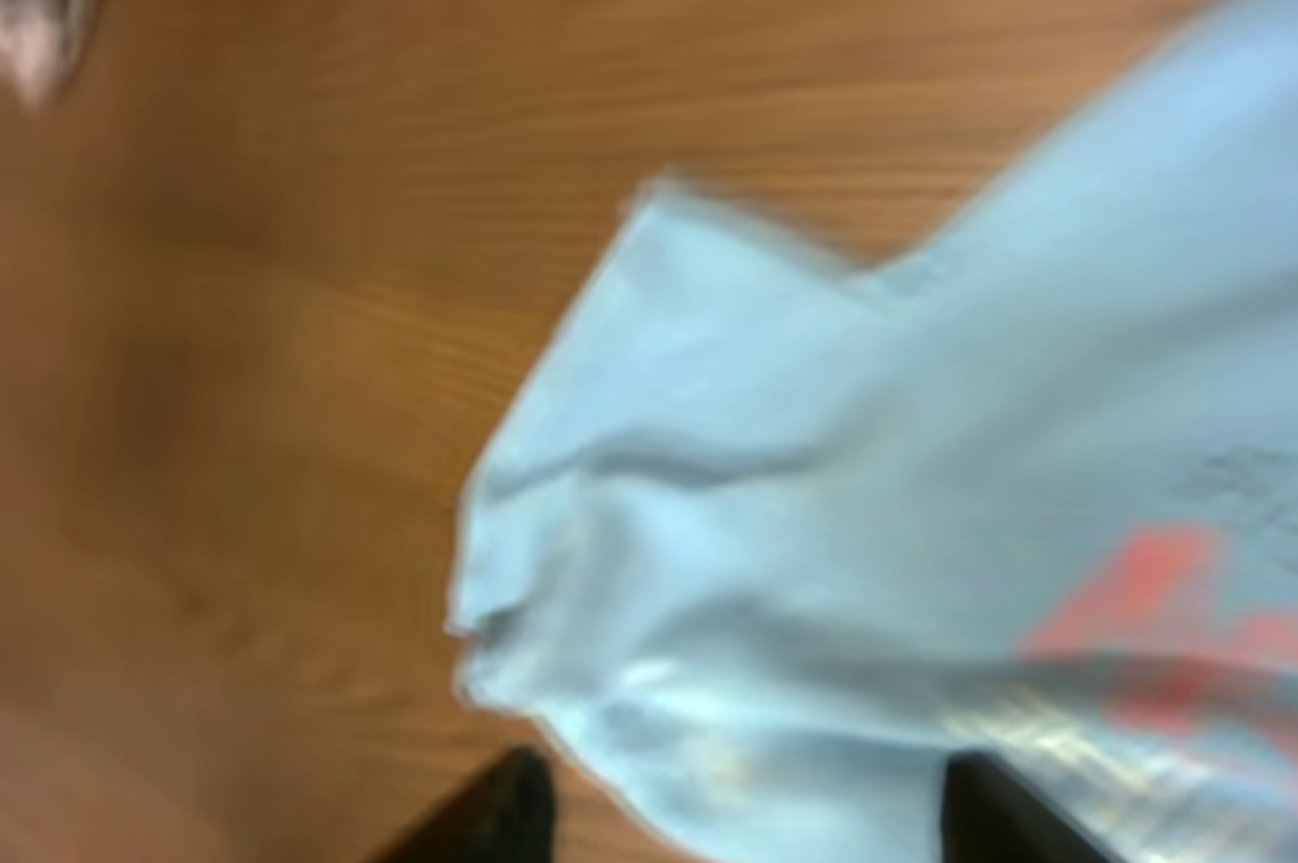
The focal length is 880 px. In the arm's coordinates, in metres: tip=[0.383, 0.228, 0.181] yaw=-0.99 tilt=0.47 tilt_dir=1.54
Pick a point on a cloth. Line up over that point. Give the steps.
Cloth: at (1117, 492)
Where the gripper would land: (988, 494)
Error right in the picture ≈ 0.036 m
Error up in the picture ≈ 0.004 m
Picture right, in the arm's axes = (cos(yaw), sin(yaw)) = (cos(-0.99), sin(-0.99)) = (0.549, -0.836)
Picture up, in the arm's axes = (-sin(yaw), cos(yaw)) = (0.836, 0.549)
Move = error right × picture right + error up × picture up = 0.036 × (0.549, -0.836) + 0.004 × (0.836, 0.549) = (0.023, -0.028) m
New position = tip + move = (0.383, 0.228) + (0.023, -0.028) = (0.406, 0.200) m
Distance to move = √(0.023² + (-0.028)²) = 0.036 m
Lined up to begin with (within 0.02 m)? 0.036 ≥ 0.02, so no
